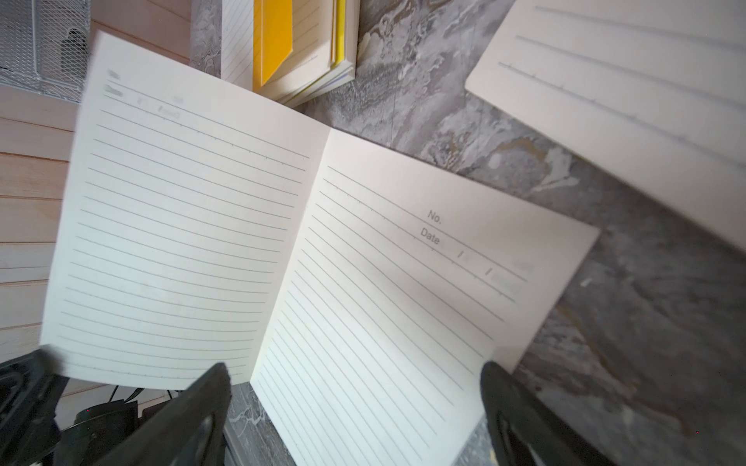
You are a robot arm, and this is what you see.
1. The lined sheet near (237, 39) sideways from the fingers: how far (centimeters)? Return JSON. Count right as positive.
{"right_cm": -9.4}
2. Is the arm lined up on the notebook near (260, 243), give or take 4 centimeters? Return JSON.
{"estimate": false}
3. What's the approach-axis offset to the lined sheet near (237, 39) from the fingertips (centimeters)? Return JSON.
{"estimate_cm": 17.5}
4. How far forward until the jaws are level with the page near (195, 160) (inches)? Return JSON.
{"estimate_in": 3.5}
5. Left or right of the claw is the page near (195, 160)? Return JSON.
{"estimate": "left"}
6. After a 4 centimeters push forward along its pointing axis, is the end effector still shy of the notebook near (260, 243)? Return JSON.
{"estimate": true}
